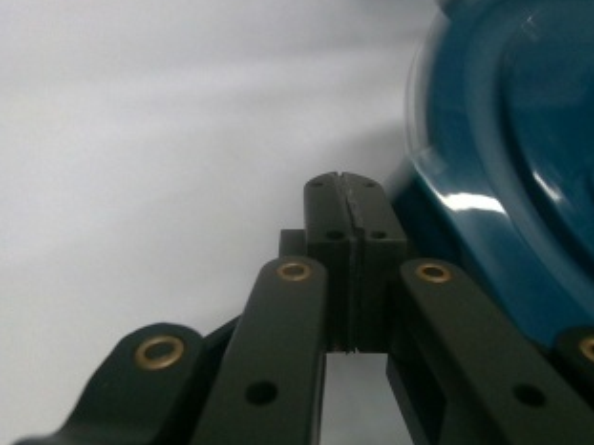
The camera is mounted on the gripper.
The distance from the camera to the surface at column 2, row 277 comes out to 13.1 centimetres.
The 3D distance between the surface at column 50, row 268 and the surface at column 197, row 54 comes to 10.4 centimetres.
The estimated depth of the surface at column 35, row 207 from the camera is 14.2 centimetres.
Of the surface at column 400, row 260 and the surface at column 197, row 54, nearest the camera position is the surface at column 400, row 260.
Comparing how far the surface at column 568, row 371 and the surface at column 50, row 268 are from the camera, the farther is the surface at column 50, row 268.
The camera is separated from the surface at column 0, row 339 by 12.3 centimetres.
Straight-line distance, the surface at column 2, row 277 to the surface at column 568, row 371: 14.9 centimetres.
